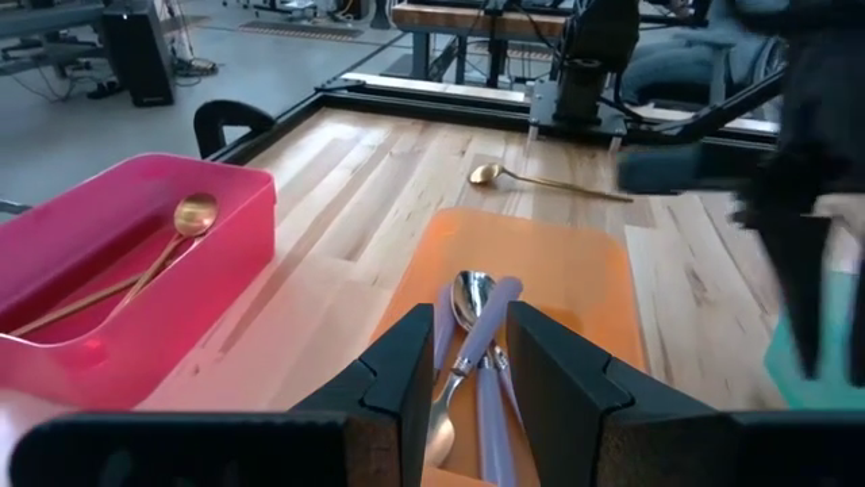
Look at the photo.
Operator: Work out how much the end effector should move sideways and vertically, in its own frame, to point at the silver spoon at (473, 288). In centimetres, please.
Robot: You'd move 1.6 centimetres right and 7.5 centimetres down.
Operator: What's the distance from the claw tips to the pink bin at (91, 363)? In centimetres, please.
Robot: I'd put it at 20.6 centimetres.
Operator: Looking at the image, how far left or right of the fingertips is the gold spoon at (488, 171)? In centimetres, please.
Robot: It comes to 4.8 centimetres right.
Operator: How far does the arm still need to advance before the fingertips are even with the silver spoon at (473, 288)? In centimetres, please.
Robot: Approximately 17.9 centimetres.
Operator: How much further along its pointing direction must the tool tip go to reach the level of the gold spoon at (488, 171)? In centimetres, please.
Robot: I'd say 39.7 centimetres.
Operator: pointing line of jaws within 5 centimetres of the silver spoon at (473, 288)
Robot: No.
